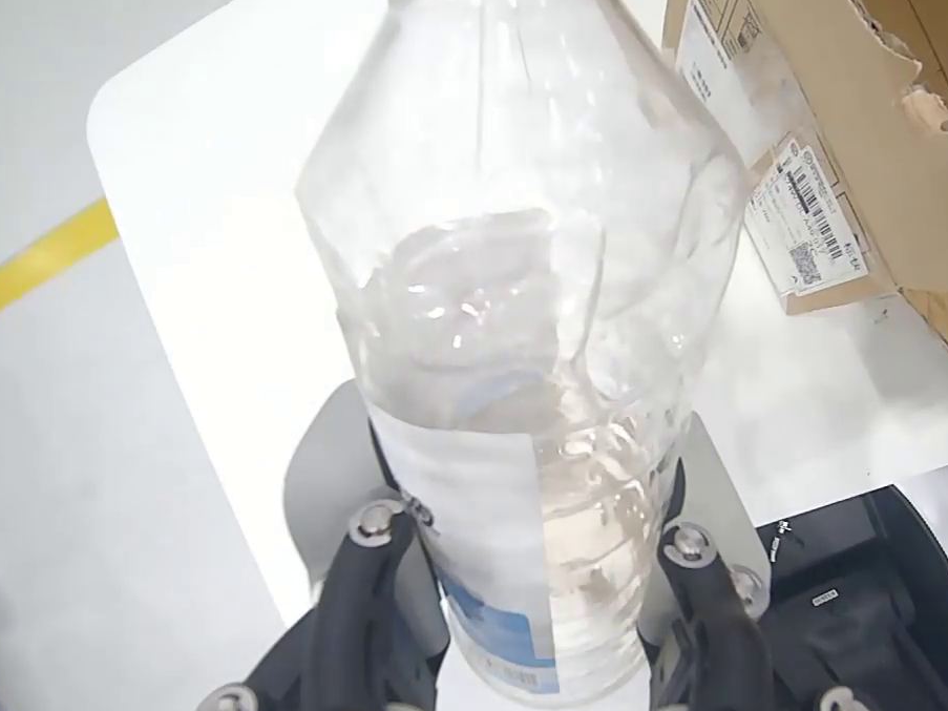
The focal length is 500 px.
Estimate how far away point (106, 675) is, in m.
1.278
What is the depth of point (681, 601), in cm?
8.5
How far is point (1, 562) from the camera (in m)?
1.261
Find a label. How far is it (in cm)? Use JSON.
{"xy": [795, 210], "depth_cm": 30.4}
